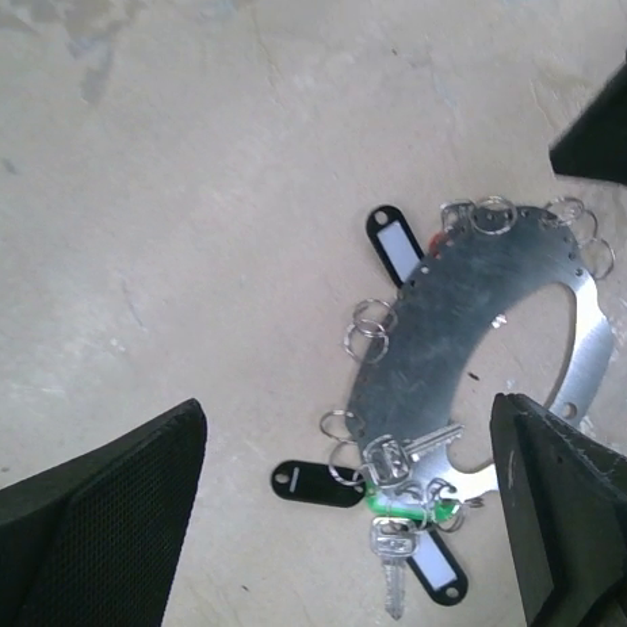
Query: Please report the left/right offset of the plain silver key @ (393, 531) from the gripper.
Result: right by 1.1 centimetres
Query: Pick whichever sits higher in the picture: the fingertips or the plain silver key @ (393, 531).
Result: the fingertips
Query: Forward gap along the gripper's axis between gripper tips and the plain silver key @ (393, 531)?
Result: 3.4 centimetres
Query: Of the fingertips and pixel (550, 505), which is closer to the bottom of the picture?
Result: pixel (550, 505)
